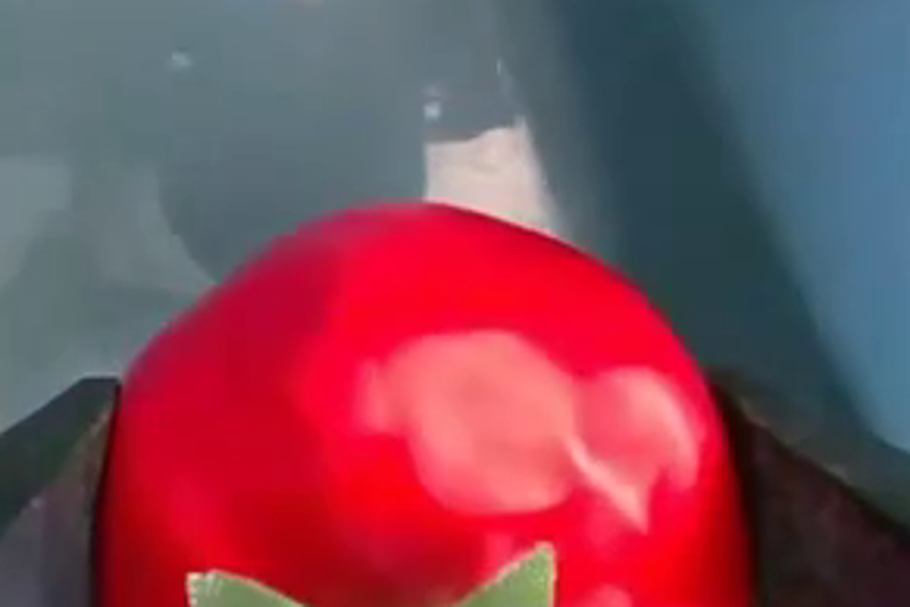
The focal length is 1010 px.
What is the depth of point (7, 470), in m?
0.080
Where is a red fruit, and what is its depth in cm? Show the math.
Location: (417, 408)
Edges: (105, 480), (733, 484)
Span in pixels = √((733 − 105)² + (484 − 480)²) = 628 px
Physical span ≈ 5.4 cm
Distance from the camera = focal length × physical span / span in pixels = 1010 × 5.4 / 628 = 8.7 cm
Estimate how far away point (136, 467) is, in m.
0.089
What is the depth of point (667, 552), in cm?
8.1
